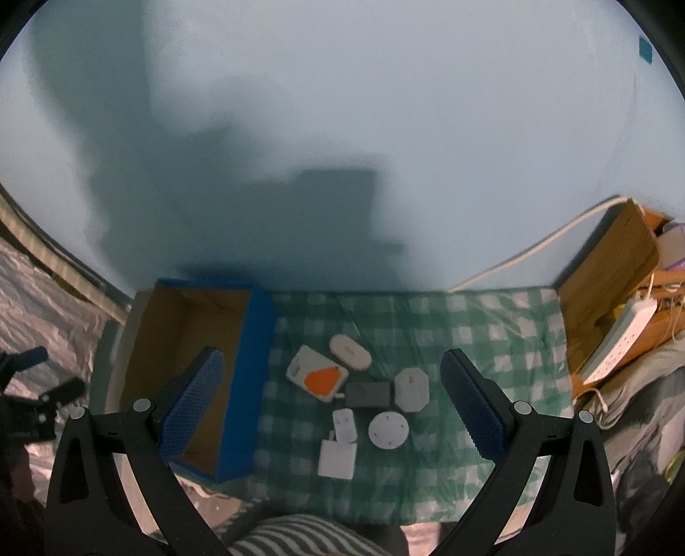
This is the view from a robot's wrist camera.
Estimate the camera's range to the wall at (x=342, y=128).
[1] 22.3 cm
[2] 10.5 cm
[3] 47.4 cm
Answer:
1
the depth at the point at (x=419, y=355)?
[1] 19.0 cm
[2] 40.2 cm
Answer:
2
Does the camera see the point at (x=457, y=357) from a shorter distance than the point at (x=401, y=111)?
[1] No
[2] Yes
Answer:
2
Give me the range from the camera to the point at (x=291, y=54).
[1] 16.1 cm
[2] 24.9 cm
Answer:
1
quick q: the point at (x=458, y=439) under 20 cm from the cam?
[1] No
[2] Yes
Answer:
1
